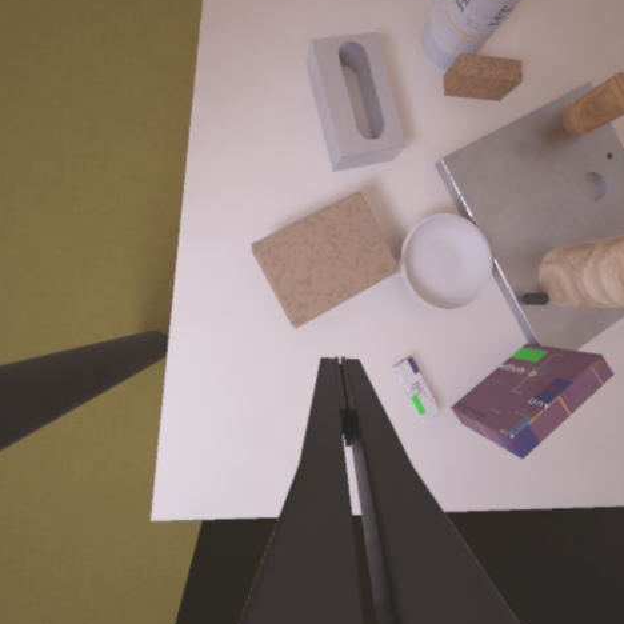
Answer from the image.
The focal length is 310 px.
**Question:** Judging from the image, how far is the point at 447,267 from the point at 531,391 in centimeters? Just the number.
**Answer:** 10.7

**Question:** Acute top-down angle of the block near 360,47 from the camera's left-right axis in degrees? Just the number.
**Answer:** 76

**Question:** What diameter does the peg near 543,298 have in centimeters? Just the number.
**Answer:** 1.1

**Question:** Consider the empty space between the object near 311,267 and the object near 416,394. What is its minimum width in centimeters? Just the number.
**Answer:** 6.8

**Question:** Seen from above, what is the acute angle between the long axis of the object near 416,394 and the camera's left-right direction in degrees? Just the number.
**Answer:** 62

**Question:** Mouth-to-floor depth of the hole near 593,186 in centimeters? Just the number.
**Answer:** 0.4

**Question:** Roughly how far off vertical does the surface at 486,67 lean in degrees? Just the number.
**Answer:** 90

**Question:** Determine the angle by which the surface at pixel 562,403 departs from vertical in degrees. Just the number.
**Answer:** 89

